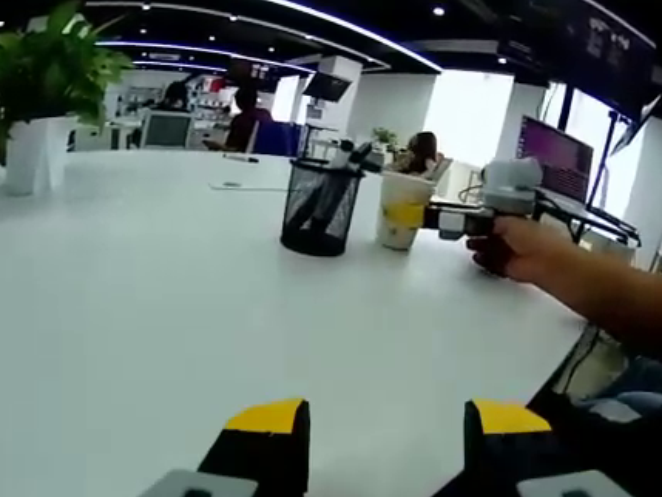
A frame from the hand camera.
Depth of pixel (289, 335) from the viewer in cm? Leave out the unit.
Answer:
22.4
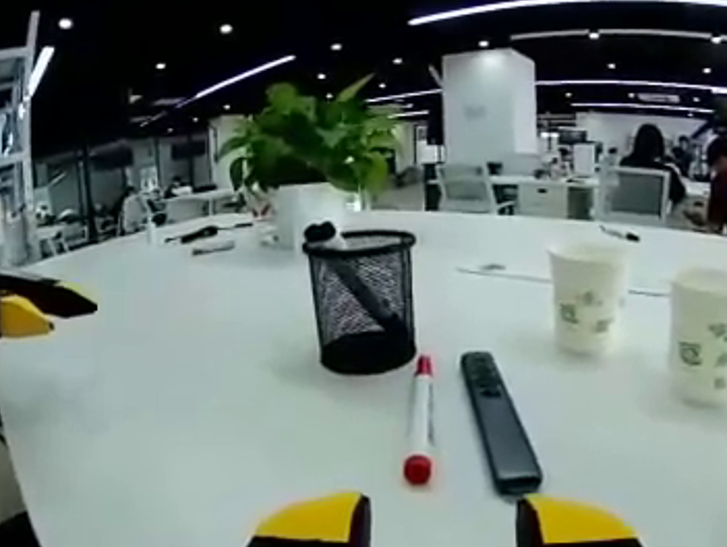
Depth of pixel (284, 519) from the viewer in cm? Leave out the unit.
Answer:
9.1
